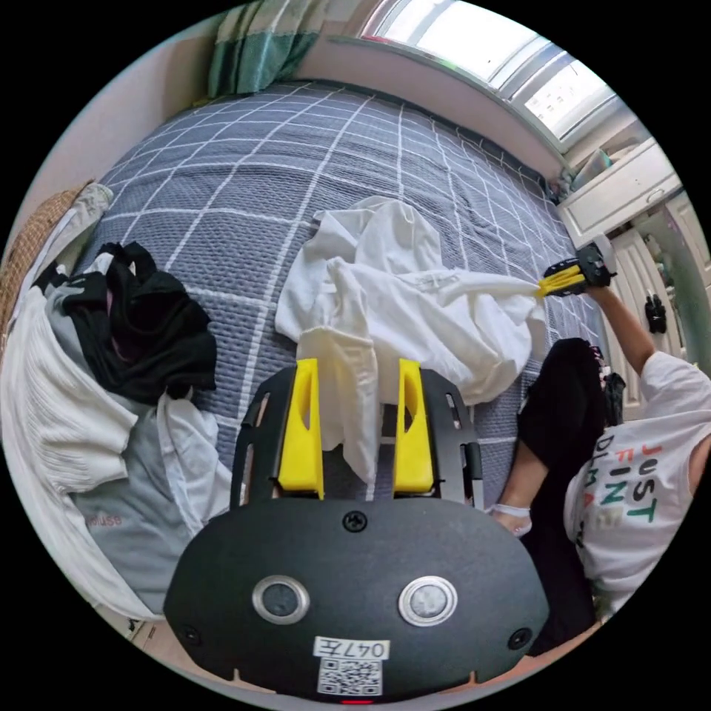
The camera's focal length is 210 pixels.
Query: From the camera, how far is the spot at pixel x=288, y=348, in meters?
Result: 0.279 m
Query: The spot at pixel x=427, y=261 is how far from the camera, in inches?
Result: 13.7 in
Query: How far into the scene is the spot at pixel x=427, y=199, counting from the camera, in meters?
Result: 0.433 m
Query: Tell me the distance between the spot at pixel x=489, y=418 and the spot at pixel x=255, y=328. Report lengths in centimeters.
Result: 46.6 cm
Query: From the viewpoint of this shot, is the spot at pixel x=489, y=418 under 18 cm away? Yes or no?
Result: no
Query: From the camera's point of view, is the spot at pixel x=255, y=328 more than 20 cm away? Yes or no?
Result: yes
